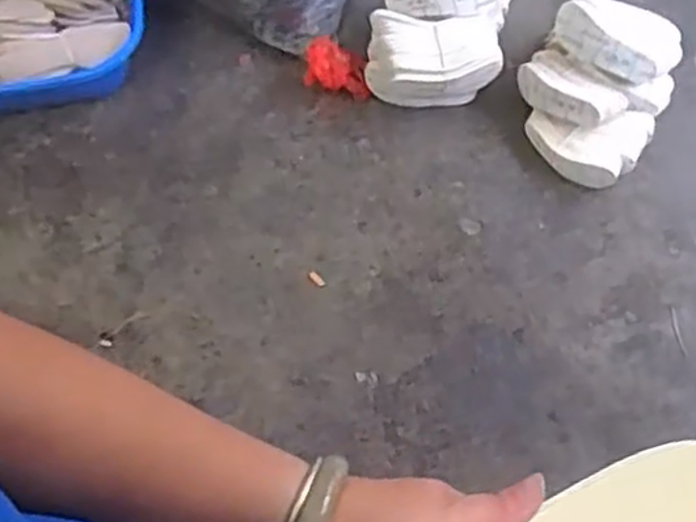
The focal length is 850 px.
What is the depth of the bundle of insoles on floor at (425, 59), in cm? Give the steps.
Endpoints: (365, 59), (503, 59)
True size ~ 26.9 cm
Apparent size = 503 - 365 = 138 px
Distance = focal length * true size / apparent size = 850 * 26.9 / 138 = 165.7 cm
